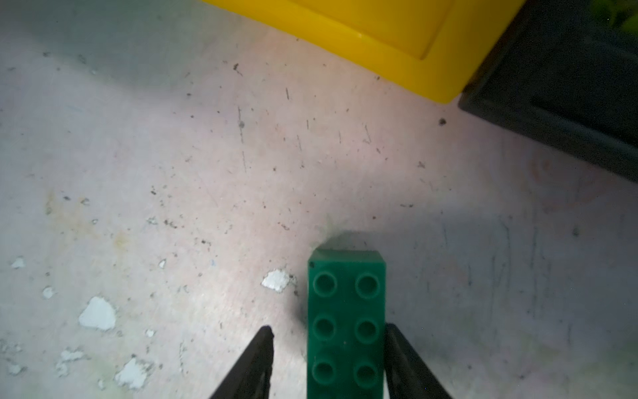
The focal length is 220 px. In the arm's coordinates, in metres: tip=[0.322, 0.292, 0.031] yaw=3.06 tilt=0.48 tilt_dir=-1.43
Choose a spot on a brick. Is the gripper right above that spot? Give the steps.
Brick: pixel (346, 303)
Where the gripper would land: (322, 337)
Gap right in the image ≈ 0.011 m
Gap up in the image ≈ 0.015 m
Image right, in the arm's axes = (cos(yaw), sin(yaw)) = (cos(3.06), sin(3.06)) = (-0.997, 0.082)
Image up, in the arm's axes = (-sin(yaw), cos(yaw)) = (-0.082, -0.997)
Move = gap right * image right + gap up * image up = 0.011 * (-0.997, 0.082) + 0.015 * (-0.082, -0.997) = (-0.012, -0.014) m
New position = tip + move = (0.322, 0.292) + (-0.012, -0.014) = (0.310, 0.278) m
Length of the move = sqrt((-0.012)^2 + (-0.014)^2) = 0.018 m
Lined up (within 0.02 m)? 0.018 < 0.02, so yes
